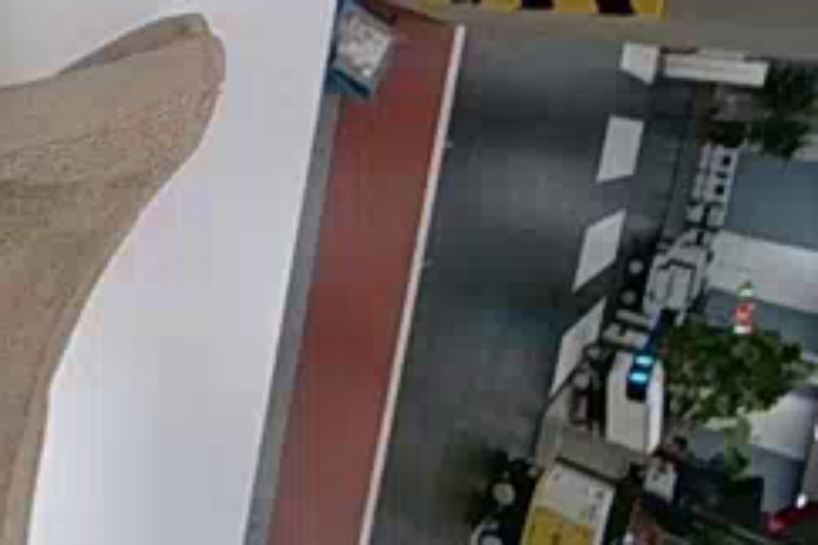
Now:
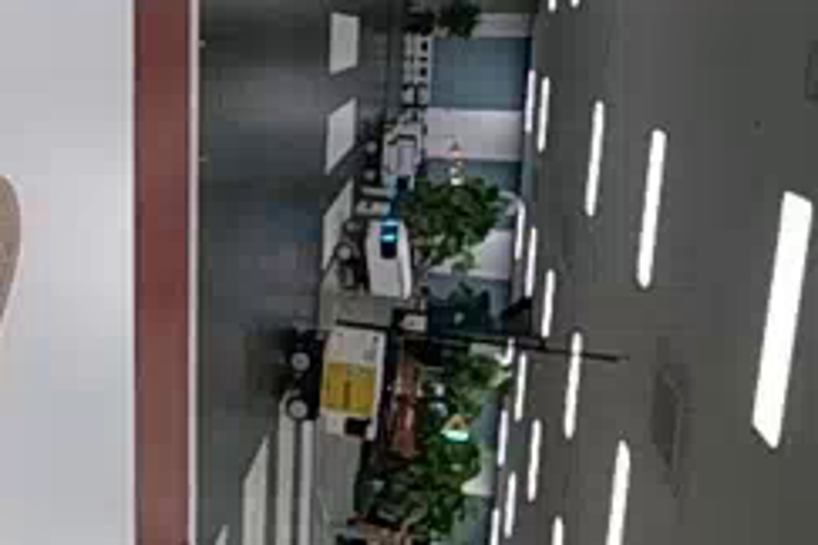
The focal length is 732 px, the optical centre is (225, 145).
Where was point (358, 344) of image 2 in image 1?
[578, 495]
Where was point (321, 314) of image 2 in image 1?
[539, 445]
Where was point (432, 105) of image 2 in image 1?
[725, 229]
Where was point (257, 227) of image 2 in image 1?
[480, 338]
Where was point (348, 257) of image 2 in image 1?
[585, 386]
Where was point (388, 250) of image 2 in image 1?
[636, 392]
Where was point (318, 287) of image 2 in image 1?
[541, 414]
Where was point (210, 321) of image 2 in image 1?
[407, 430]
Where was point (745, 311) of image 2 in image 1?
out of view
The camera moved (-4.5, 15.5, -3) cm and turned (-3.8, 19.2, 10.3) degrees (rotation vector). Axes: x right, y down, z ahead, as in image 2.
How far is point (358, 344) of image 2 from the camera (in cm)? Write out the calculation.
Match in image 1: (578, 495)
Lens distortion: small
Corrected for the turn = (578, 495) rotated by (3.8, -19.2, -10.3) degrees = (349, 366)
Parallax in y = 366 − 344 = 22 px
Pixels from centre = 366 − 145 = 221 px
Depth = (focal length × move down − pixels from centre × move ahead) ÷ parallax = (732 × 15.5 − 221 × (-3)) ÷ 22 = (11346 − (-663)) ÷ 22 = 12009 ÷ 22 = 545.9 cm
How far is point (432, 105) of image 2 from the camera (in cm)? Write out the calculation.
Match in image 1: (725, 229)
Lens distortion: small
Corrected for the turn = (725, 229) rotated by (3.8, -19.2, -10.3) degrees = (425, 114)
Parallax in y = 114 − 105 = 9 px, too small to triangulate
Depth by eye ≈ 1173.9 cm
